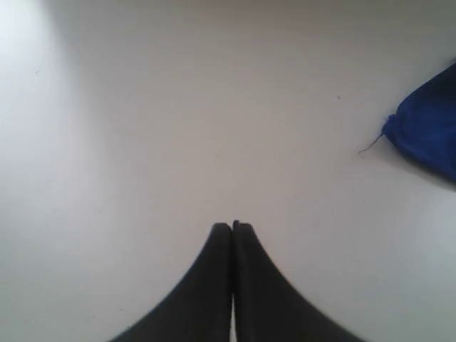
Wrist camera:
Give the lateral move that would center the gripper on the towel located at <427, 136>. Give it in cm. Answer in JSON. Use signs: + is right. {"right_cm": 18.3}
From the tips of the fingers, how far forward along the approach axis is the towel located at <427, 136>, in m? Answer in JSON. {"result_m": 0.210}
